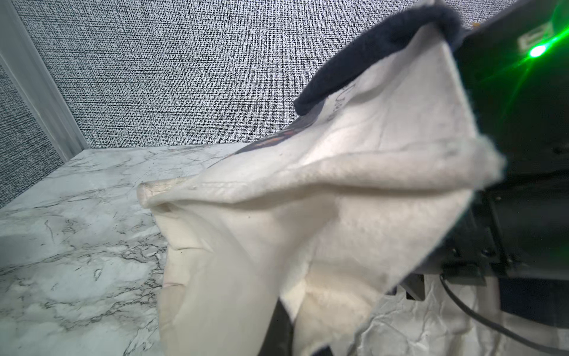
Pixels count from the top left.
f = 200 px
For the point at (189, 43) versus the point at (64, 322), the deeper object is the point at (189, 43).
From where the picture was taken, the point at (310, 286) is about 0.074 metres away.
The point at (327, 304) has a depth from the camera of 0.069 metres.
